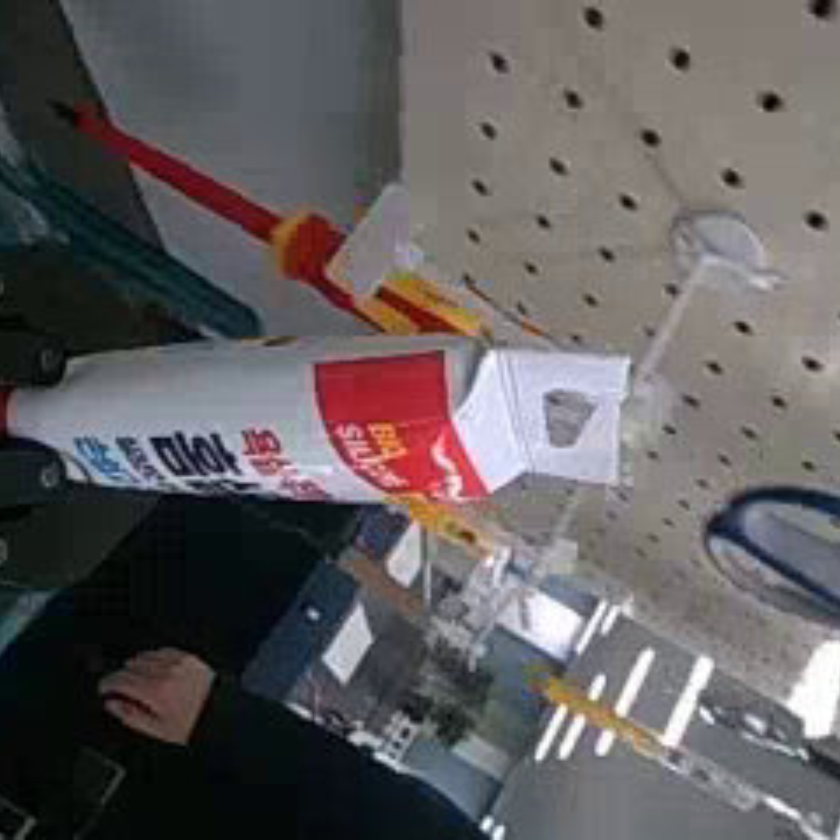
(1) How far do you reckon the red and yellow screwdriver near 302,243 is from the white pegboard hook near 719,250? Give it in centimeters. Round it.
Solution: 14
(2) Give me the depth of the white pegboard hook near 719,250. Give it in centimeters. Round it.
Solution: 26
